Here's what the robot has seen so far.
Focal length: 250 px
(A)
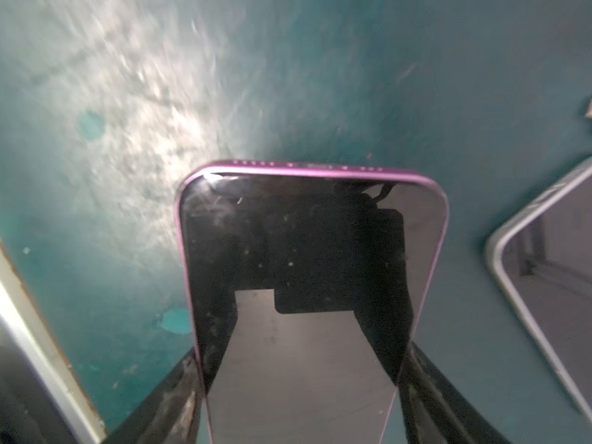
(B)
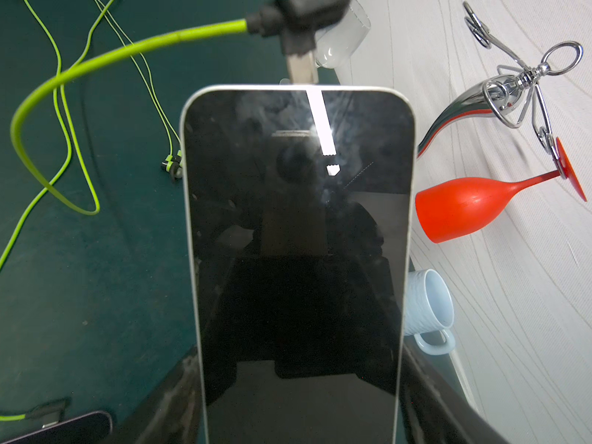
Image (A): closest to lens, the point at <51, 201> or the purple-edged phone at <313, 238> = The purple-edged phone at <313, 238>.
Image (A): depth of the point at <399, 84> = 10.8cm.
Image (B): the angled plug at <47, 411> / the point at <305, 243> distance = 24.3cm.
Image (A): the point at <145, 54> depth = 9.8cm.
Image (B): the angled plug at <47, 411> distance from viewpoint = 18.2cm.
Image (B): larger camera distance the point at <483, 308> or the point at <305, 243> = The point at <483, 308>.
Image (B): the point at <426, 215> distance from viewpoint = 36.6cm.
